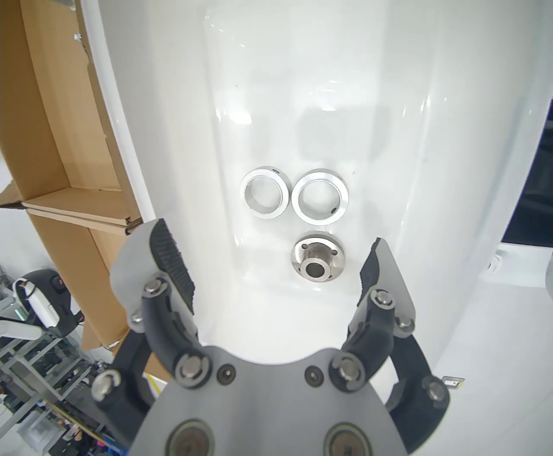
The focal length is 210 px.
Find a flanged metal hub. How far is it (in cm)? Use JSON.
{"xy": [319, 261], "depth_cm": 19.7}
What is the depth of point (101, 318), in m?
0.38
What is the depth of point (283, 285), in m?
0.25
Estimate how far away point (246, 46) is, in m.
0.16
